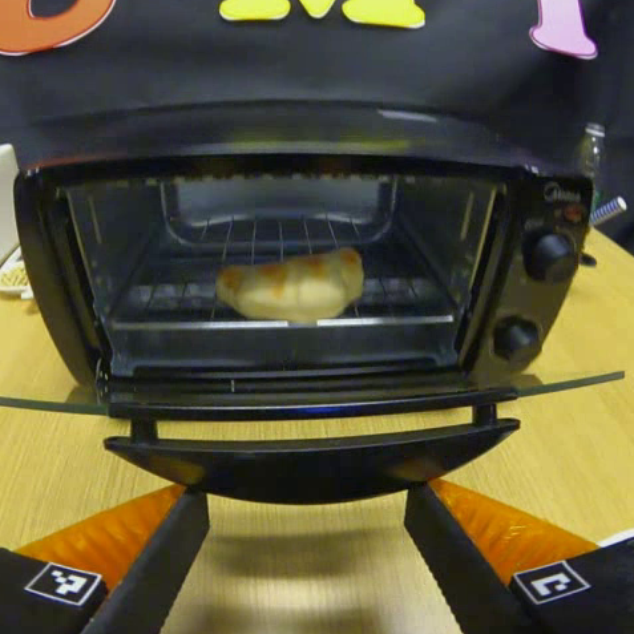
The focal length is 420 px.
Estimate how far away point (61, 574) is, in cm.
6.3
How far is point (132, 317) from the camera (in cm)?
24.7
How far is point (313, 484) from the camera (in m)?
0.113
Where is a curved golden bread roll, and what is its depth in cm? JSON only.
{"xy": [298, 291], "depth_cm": 24.0}
